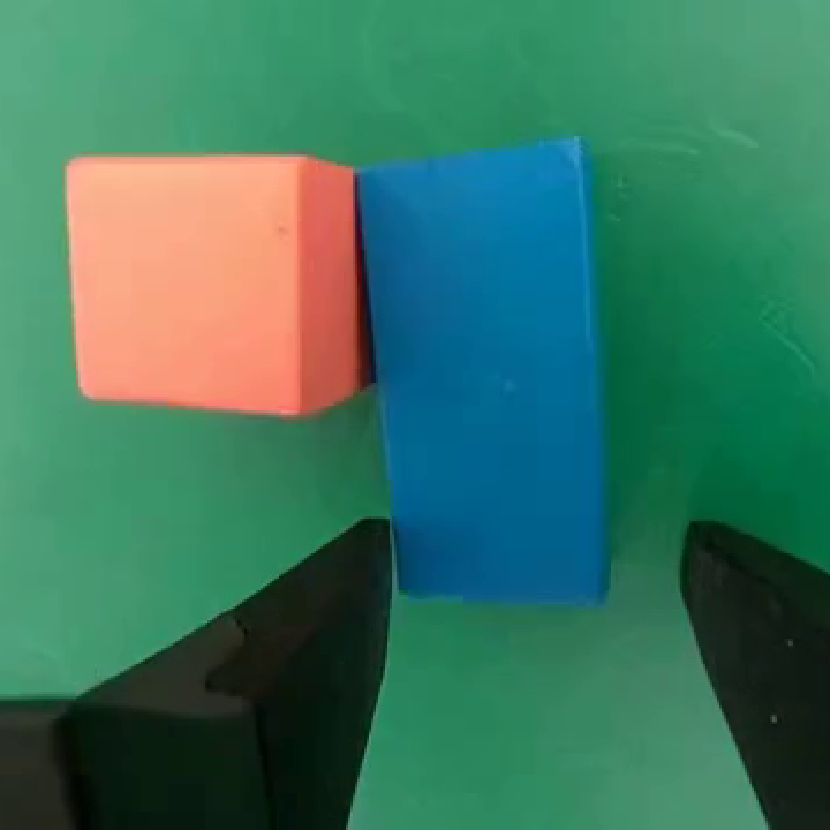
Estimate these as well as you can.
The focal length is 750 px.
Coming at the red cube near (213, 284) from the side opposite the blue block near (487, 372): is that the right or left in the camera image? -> left
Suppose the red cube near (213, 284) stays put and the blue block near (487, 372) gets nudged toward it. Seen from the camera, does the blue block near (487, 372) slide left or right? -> left
